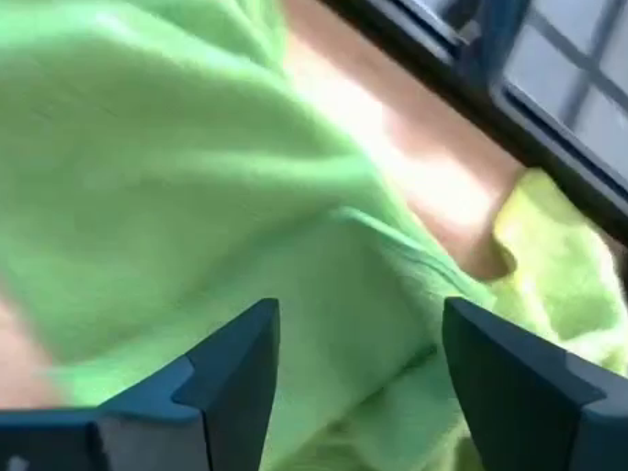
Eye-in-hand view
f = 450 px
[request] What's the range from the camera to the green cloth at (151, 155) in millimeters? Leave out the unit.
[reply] 170
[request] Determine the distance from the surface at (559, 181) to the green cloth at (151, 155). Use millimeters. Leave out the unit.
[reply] 206
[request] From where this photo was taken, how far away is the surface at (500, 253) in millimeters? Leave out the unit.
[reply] 219
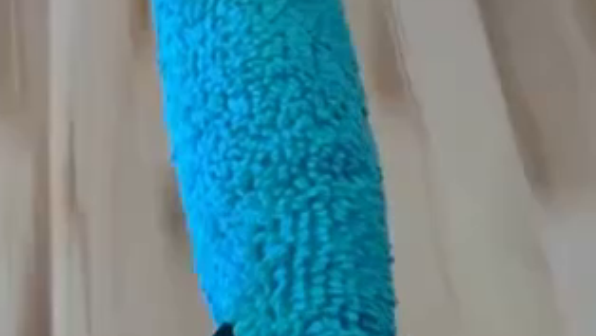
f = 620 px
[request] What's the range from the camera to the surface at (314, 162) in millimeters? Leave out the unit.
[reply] 84
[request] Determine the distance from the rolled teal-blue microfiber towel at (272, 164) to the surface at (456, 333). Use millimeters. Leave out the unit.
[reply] 184
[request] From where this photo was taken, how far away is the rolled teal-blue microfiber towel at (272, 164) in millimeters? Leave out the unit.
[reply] 83
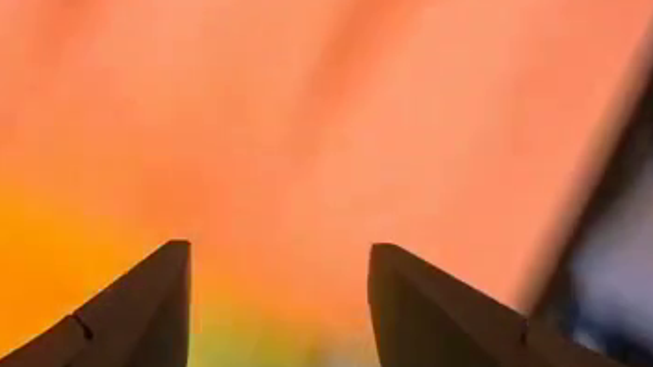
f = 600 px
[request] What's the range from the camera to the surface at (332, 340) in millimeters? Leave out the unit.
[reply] 242
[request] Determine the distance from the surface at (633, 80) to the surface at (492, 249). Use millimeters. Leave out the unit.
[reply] 96
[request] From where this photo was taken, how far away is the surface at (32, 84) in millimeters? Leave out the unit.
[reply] 188
